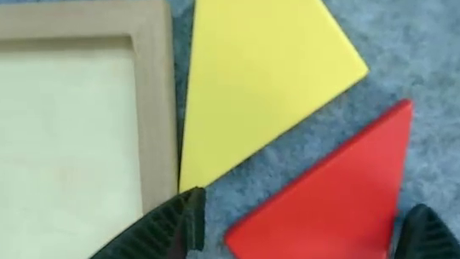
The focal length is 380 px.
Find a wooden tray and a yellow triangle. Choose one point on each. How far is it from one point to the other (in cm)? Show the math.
Wooden tray: at (60, 152), depth ≈ 12.7 cm
Yellow triangle: at (273, 56), depth ≈ 10.8 cm
Difference across the image ≈ 7.3 cm
Depth difference = 12.7 - 10.8 = 1.9 cm
Distance = sqrt(difference across the image^2 + depth difference^2) = sqrt(7.3^2 + 1.9^2) = 7.5 cm
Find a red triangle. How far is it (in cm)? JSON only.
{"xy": [313, 245], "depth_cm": 11.7}
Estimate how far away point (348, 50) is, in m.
0.11
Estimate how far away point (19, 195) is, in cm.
13.1
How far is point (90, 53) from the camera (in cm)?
11.9
